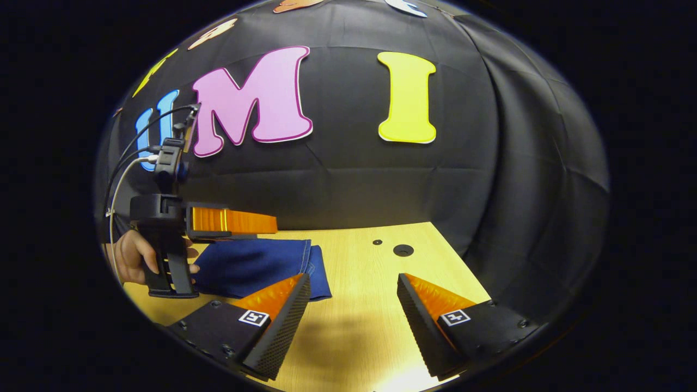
Question: What's nearer the camera in this picture, pixel (402, 188) or pixel (319, 293)?
Answer: Pixel (319, 293).

Question: Checking: how far is pixel (298, 164) from my camera right now? Don't use digits.
Answer: Four hundred eleven millimetres.

Question: Now find how far pixel (281, 179) is from pixel (298, 164). Don't use digits.
Answer: Sixty-six millimetres.

Question: What is the depth value of pixel (345, 116)? Don't use digits.
Answer: Three hundred fifty-nine millimetres.

Question: How much distance separates the camera from pixel (414, 160)? Don't use digits.
Answer: Four hundred nineteen millimetres.

Question: What is the depth value of pixel (281, 179)? Don't use digits.
Answer: Four hundred twenty-eight millimetres.

